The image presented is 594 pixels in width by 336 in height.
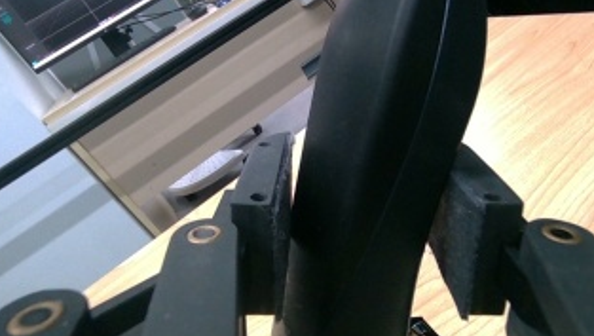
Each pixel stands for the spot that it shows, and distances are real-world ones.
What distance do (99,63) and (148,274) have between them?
167.7 centimetres

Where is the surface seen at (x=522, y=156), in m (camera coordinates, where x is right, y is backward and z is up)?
(0.181, -0.321, 0.009)

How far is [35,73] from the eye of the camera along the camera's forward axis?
60.50 inches

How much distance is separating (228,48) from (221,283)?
143.4 cm

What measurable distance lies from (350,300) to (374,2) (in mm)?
59

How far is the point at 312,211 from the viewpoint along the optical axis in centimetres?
8.8

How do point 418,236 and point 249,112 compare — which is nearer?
point 418,236

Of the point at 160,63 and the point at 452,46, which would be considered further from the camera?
the point at 160,63

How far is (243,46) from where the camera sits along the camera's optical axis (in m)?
1.427

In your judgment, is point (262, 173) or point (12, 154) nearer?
point (262, 173)

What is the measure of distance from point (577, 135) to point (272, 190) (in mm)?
320

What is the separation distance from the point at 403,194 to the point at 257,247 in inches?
1.14

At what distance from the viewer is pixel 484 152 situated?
34.8 centimetres

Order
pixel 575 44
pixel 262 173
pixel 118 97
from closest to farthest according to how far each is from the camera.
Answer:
pixel 262 173 → pixel 575 44 → pixel 118 97

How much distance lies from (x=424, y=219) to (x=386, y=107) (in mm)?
24

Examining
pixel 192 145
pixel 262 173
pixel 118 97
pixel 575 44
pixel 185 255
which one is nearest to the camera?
pixel 185 255

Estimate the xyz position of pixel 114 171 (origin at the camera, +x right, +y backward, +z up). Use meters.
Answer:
(-0.596, -1.372, -0.011)

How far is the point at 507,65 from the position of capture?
43.5 centimetres

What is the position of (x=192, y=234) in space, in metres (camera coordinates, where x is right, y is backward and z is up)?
(-0.018, -0.073, -0.011)

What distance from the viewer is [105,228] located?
1.386 metres

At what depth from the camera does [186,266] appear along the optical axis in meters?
0.064

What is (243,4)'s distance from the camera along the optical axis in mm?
1206

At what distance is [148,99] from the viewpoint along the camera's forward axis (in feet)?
4.435
